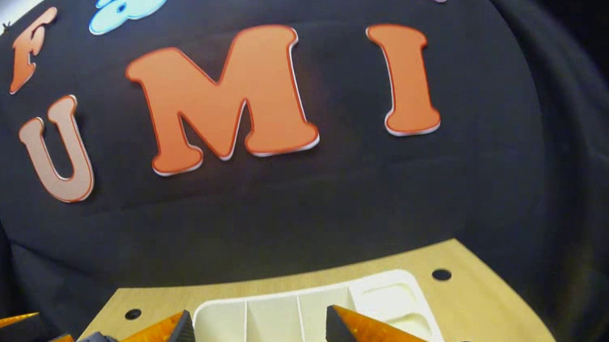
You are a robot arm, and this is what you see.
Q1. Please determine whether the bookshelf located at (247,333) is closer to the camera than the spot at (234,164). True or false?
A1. true

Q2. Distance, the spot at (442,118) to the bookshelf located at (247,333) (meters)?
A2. 0.652

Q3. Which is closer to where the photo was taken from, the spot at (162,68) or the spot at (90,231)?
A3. spot at (162,68)

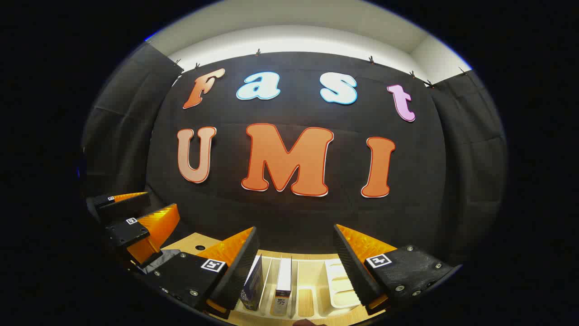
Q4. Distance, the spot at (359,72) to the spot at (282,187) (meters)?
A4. 0.777

